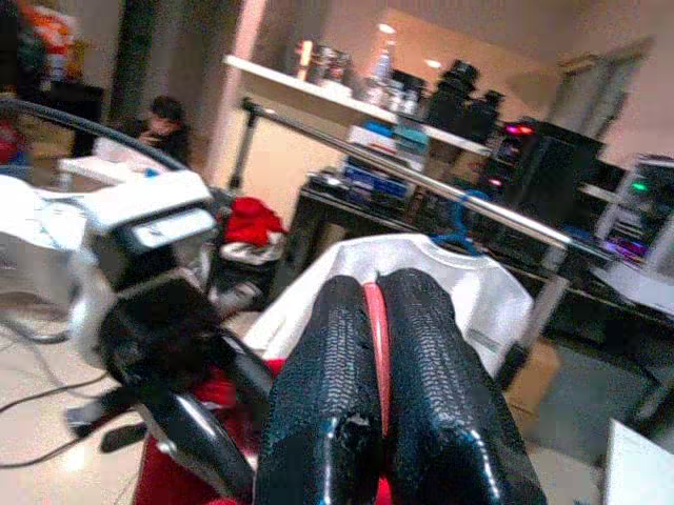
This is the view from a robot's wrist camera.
The distance from the camera to pixel (231,336) is 21.6 cm.
Comparing how far pixel (125,200) and pixel (374,286) are from the camera, the nearer is pixel (374,286).
From the lens, pixel (235,346) is about 21.1 cm away.
The distance separating pixel (374,286) and pixel (235,346) is roughly 14.2 cm.
